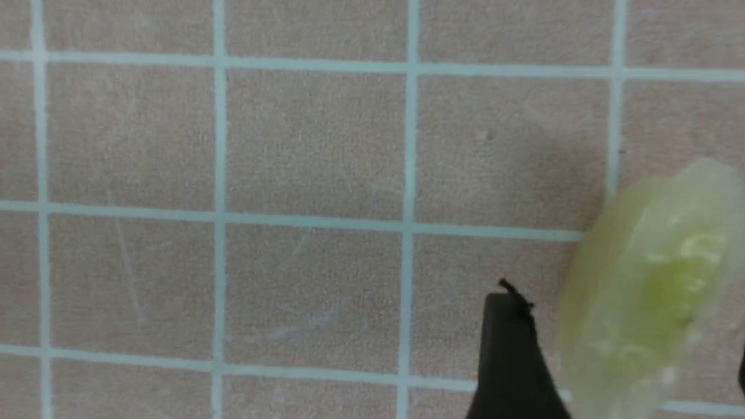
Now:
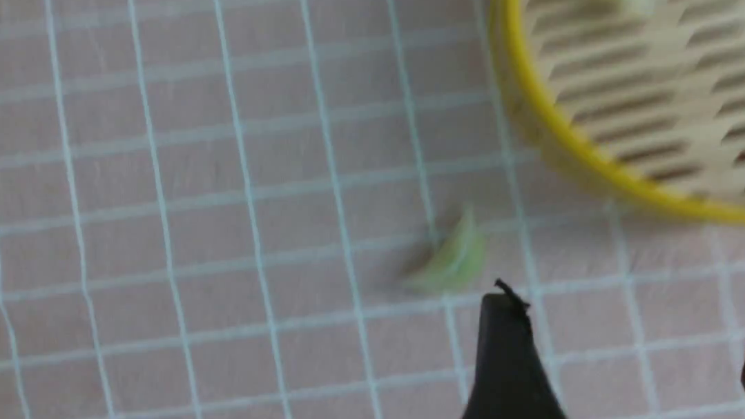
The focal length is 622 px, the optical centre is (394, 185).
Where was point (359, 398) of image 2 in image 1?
out of view
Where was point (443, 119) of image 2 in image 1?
out of view
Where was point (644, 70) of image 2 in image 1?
out of view
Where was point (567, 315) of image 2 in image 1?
out of view
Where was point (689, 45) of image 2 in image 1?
out of view
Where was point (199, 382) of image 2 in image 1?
out of view
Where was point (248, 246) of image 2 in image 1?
out of view
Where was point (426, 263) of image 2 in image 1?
out of view
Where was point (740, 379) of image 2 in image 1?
on the gripper
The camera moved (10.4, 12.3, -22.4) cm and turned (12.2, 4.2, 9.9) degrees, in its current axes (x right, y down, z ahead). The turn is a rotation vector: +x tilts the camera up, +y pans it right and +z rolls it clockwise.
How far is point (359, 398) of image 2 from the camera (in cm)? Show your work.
Match in image 1: out of view, so can't triangulate
Depth ≈ 35.0 cm
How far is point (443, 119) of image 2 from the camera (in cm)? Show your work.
Match in image 1: out of view, so can't triangulate
Depth ≈ 36.9 cm
